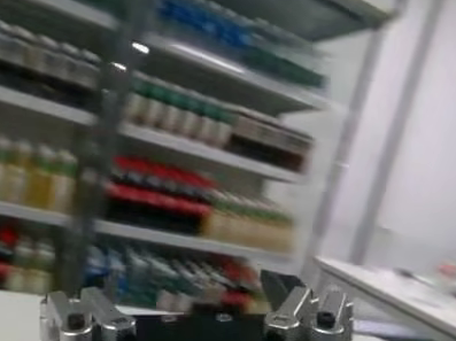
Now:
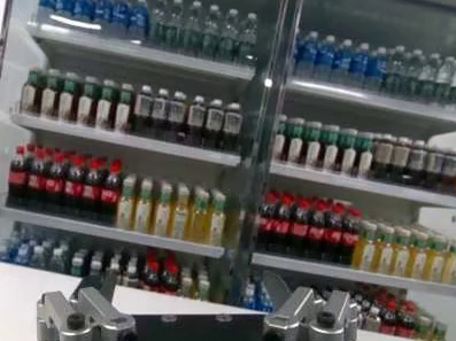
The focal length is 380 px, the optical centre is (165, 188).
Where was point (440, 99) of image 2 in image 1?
[290, 78]
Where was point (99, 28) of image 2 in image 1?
out of view
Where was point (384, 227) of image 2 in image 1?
[233, 199]
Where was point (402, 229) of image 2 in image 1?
[249, 201]
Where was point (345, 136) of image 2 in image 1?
[204, 104]
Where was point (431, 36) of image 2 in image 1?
[290, 15]
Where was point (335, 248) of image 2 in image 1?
[187, 218]
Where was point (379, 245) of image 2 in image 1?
[228, 216]
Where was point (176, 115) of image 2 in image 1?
[19, 56]
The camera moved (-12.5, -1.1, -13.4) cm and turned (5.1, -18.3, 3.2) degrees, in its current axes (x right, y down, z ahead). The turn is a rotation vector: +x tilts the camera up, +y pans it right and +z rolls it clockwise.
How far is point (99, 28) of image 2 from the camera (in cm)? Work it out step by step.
Match in image 1: out of view, so can't triangulate
Depth by eye: about 150.5 cm
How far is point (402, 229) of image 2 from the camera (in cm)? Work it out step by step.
Match in image 1: (249, 201)
Lens distortion: small
Without the rotation = (249, 201) rotated by (-5.1, 18.3, -3.2) degrees = (394, 230)
Shift in x = 394 - 402 = -8 px, too small to triangulate
Depth by eye: about 157.4 cm
